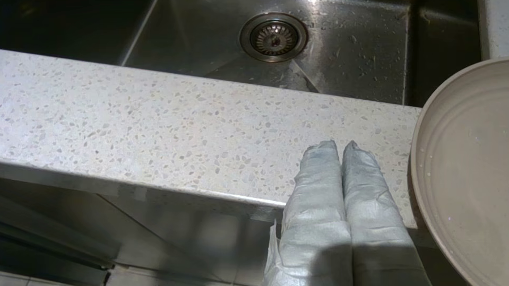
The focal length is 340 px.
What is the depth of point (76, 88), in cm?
26.8
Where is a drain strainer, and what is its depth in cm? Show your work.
Pixel: (274, 32)
Edges: (240, 37), (306, 37)
Apparent span = 306 - 240 = 66 px
Actual span ≈ 11.4 cm
Distance = focal length * actual span / apparent span = 340 * 11.4 / 66 = 58.7 cm
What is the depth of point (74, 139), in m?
0.249
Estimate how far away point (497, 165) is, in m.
0.238
